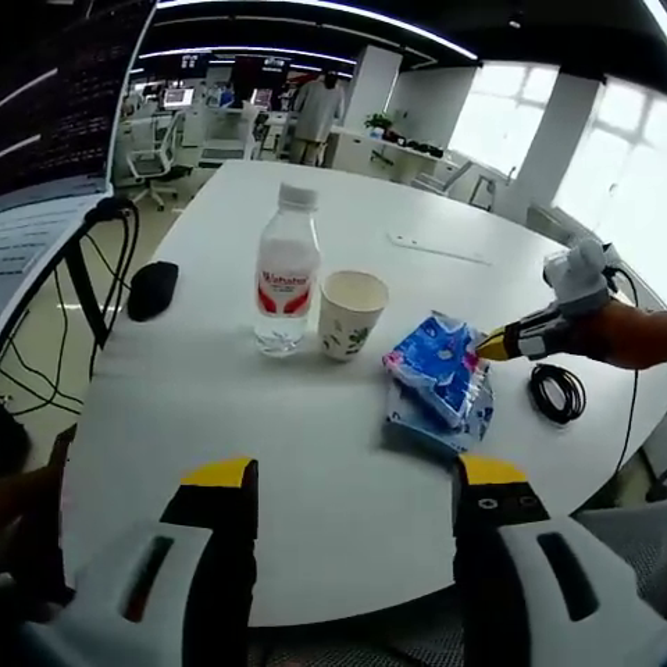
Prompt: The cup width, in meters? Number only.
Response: 0.056

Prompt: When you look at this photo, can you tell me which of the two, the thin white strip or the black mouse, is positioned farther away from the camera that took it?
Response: thin white strip

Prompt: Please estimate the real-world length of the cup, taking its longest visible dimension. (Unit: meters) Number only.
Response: 0.096

